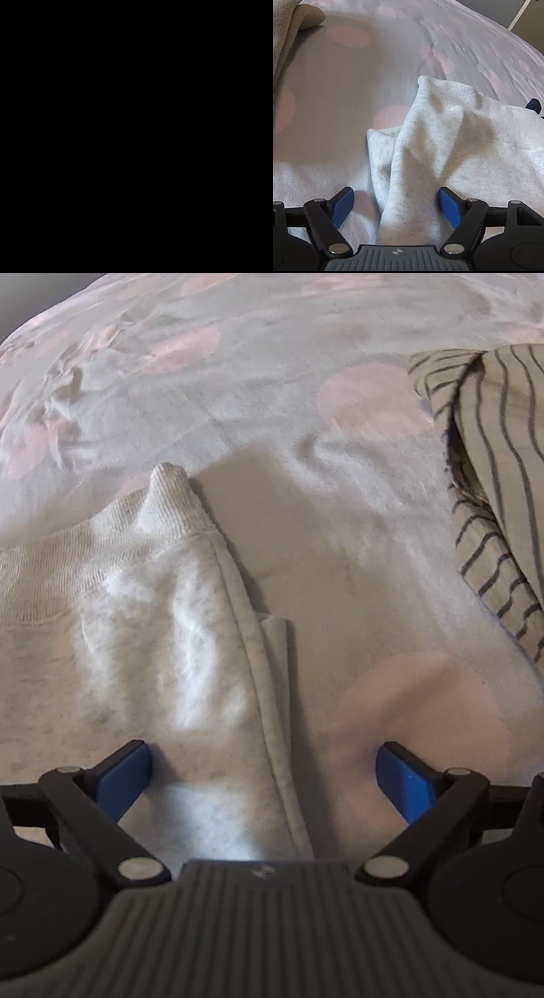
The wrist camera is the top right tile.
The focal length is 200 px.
What's the distance to the light grey sweatshirt located at [488, 153] from the camera position? In meters, please. Number only.

0.197

Which object, pixel [461, 141] or the pink-dotted bed cover located at [348, 35], has more distance to the camera?

pink-dotted bed cover located at [348, 35]

Is pixel [412, 47] less than 0.2 m from the camera?

No

distance from camera to pixel [468, 246]? In meters, please. Number only.

0.061

What's the length of the vector from pixel [507, 107] to the light grey sweatshirt located at [488, 153]? In meters, please. Number only.

0.096

